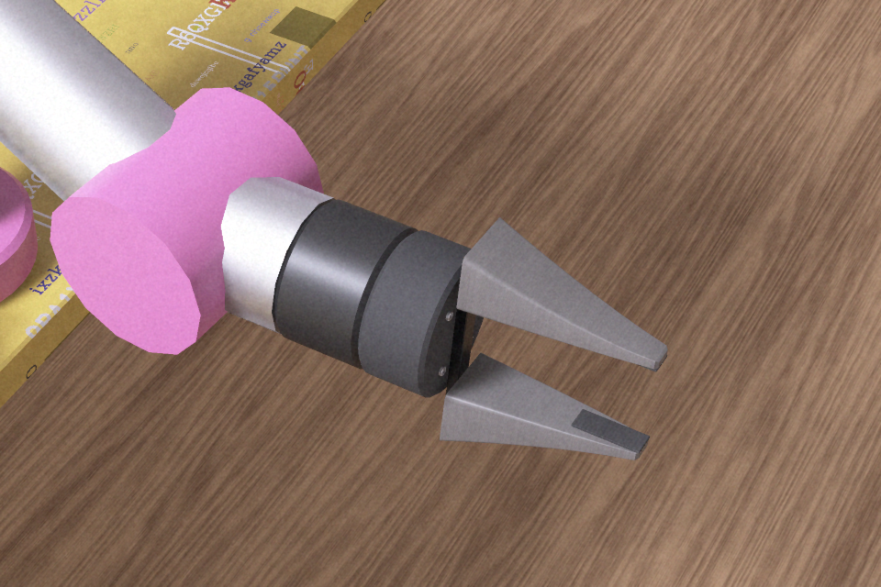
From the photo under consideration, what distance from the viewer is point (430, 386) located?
0.97 m

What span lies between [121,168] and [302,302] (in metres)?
0.11

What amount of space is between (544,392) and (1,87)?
0.31m

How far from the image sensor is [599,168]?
2465 millimetres

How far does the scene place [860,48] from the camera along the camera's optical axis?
2649mm

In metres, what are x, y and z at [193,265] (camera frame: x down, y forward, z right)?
(-0.013, 0.964, -0.117)

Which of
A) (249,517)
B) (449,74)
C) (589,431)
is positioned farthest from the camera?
(449,74)

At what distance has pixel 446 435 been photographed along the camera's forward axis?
3.248 ft

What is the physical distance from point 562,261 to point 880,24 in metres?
0.64

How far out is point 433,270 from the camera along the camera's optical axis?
95.1 cm

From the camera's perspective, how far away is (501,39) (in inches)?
104.15

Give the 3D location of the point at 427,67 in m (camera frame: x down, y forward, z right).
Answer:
(-0.289, 2.600, -0.017)

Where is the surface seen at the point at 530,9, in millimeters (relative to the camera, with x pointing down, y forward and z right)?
(-376, 2694, 120)

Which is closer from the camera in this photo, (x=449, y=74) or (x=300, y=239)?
(x=300, y=239)

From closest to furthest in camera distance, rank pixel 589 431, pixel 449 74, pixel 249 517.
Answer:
pixel 589 431, pixel 249 517, pixel 449 74

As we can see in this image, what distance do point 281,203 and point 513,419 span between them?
15.3 centimetres

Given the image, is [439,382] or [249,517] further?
[249,517]

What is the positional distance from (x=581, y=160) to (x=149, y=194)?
154.5 cm

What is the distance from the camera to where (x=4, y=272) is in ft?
3.95

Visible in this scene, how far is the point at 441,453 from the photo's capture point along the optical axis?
2.13 meters

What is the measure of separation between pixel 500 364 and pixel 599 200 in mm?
1441

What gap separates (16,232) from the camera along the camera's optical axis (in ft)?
3.98
